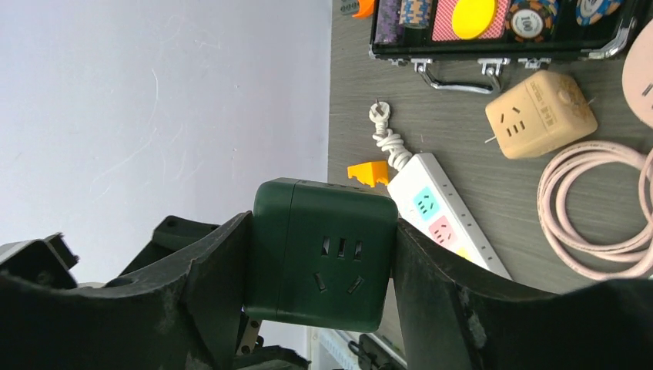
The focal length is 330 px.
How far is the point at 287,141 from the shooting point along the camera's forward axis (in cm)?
69.2

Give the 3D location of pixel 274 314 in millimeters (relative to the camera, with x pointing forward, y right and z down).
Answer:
(128, -21, 49)

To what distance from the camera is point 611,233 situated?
280 millimetres

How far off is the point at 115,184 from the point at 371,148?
1.389ft

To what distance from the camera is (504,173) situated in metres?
0.355

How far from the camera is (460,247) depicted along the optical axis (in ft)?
1.234

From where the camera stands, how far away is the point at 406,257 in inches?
4.67

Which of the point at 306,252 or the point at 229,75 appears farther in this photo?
the point at 229,75

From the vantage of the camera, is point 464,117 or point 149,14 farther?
point 149,14

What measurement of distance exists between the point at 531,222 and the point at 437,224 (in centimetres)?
10.0

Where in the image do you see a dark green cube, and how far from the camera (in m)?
(323, 262), 0.127 m

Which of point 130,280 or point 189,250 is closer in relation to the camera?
point 130,280

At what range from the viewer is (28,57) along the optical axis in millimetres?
456

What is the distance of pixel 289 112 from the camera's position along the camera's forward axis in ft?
2.236

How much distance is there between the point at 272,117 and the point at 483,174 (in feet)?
1.395

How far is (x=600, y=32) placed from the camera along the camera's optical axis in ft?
0.822

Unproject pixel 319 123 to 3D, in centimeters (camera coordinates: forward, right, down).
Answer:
(72.5, -2.0, -13.5)

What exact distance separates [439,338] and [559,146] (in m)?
0.283
